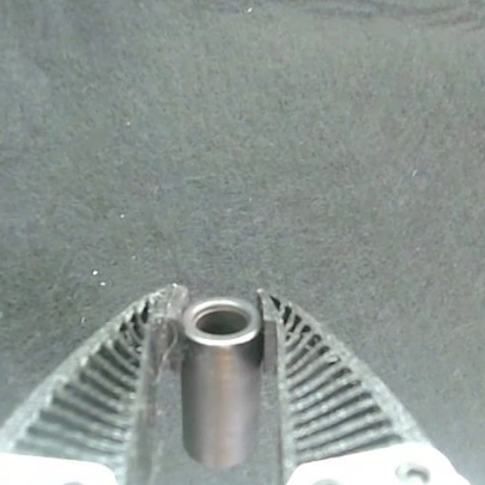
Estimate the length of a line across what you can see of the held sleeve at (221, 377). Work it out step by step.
Physical span ≈ 3.9 cm
Edges: (221, 297), (221, 468)
Span in the image = 468 - 297 = 171 px
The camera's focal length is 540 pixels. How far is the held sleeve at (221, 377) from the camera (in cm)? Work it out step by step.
Distance from the camera = focal length * physical span / span in the image = 540 * 3.9 / 171 = 12.3 cm
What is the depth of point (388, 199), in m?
0.25
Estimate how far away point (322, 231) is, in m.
0.23
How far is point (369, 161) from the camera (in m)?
0.25
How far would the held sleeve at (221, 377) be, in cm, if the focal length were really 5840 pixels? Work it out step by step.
Distance from the camera = focal length * physical span / span in the image = 5840 * 3.9 / 171 = 133.2 cm
